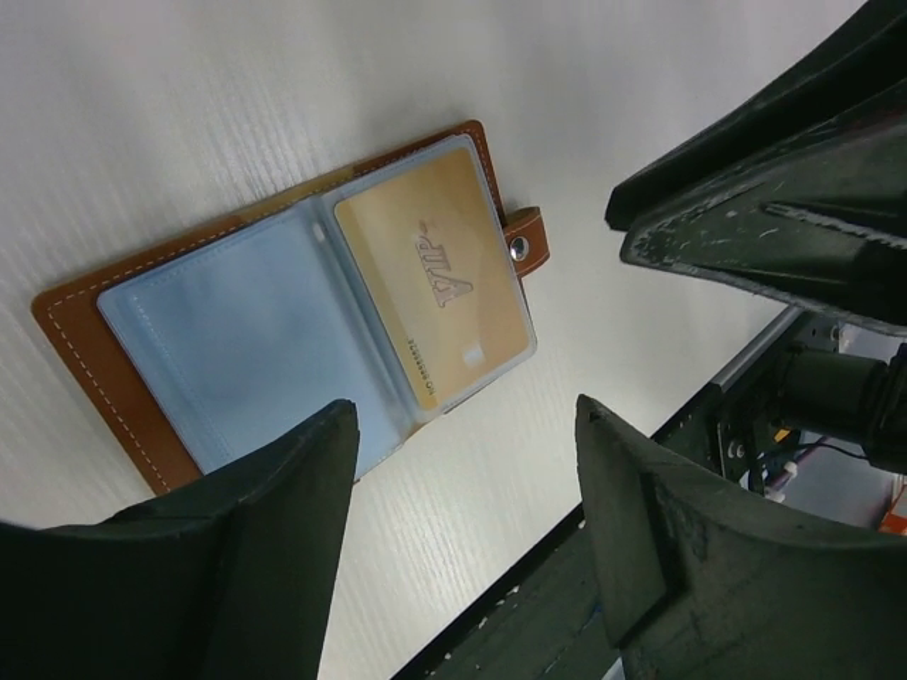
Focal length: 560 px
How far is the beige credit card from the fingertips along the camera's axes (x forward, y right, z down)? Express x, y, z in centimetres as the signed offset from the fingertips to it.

(4.7, -1.4, -5.6)

